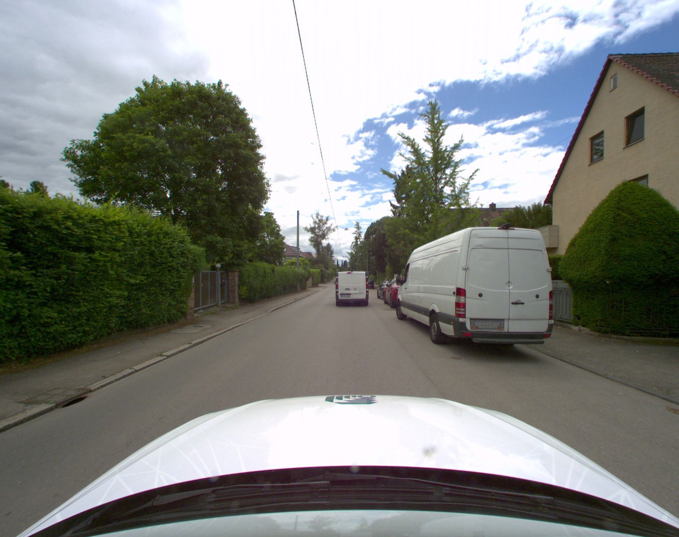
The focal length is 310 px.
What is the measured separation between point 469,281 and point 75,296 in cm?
788

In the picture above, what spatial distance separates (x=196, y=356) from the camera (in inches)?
258

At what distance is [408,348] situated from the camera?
6694 millimetres

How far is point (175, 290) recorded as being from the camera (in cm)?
1008

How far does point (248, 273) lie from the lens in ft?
55.2

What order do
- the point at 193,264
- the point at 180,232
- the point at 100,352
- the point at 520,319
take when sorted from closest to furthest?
the point at 520,319
the point at 100,352
the point at 180,232
the point at 193,264

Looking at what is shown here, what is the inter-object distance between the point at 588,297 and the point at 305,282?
113 ft

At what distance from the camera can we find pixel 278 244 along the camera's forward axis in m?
36.8

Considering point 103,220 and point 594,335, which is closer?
point 103,220

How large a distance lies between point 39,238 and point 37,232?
0.23 meters

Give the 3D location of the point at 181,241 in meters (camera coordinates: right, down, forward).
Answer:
(-5.15, -0.86, 10.28)

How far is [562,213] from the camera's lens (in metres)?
17.9

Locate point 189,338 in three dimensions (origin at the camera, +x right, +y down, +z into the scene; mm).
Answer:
(-3995, 1829, 8273)

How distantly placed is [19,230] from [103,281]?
183cm

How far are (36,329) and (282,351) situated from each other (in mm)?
4348

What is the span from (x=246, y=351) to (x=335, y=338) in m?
2.16

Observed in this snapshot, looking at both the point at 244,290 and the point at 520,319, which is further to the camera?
the point at 244,290

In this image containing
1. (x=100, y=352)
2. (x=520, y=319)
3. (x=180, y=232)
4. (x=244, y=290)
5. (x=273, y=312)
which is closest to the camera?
(x=520, y=319)

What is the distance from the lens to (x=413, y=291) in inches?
374

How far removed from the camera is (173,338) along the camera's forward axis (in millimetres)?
8081

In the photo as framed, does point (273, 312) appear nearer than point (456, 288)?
No

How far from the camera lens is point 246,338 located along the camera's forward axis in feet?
27.4

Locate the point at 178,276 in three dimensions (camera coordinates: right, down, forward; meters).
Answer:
(-5.18, 0.26, 10.09)
